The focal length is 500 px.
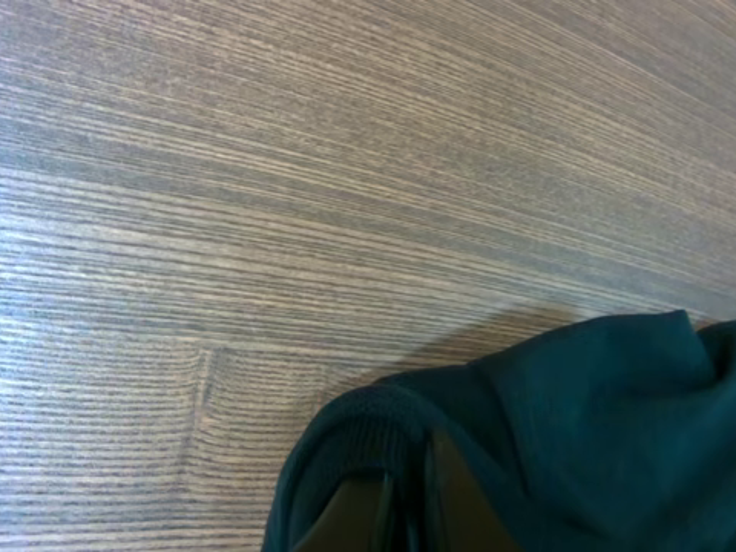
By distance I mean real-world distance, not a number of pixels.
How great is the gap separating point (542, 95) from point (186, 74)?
15.6 centimetres

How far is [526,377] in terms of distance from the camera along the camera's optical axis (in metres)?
0.165

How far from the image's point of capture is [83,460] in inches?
5.56

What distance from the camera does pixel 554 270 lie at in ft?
0.692

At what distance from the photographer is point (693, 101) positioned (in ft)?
0.901

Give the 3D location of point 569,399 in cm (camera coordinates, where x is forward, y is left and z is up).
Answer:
(16.7, -7.0, -4.3)

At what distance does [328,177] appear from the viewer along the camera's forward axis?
0.185 metres

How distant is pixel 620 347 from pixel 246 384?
13.2 cm

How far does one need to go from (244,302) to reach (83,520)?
71 mm

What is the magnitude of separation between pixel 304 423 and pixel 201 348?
1.56 inches

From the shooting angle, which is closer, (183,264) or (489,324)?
(183,264)

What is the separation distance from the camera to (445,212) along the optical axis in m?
0.198

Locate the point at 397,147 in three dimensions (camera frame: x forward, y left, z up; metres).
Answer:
(0.197, -0.012, 0.051)

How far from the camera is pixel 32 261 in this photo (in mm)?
148

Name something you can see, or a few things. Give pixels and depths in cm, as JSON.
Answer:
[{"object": "cloth", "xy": [617, 430], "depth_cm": 16.6}]

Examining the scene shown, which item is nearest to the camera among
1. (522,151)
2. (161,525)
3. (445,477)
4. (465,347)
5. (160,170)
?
(445,477)

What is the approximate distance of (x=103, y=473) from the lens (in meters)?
0.142

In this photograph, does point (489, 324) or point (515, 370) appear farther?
point (489, 324)
